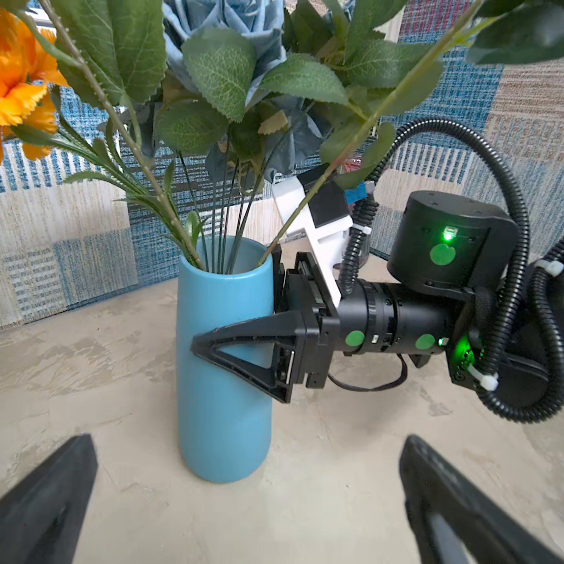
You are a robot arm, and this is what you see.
If the orange flower seen at (1,82) started tipping sideways toward the light-blue vase, which side of the orange flower seen at (1,82), right or left as the camera sees it, would need a brace? right
If an ultrasonic sensor beside the lens pinged both, which echo would return last: the light-blue vase or the orange flower seen at (1,82)? the light-blue vase
If only the left half of the picture were kept, would the orange flower seen at (1,82) be cropped out? no
If pixel size alone were used to judge real size, would that method overestimate or underestimate the orange flower seen at (1,82) relative to the light-blue vase? overestimate
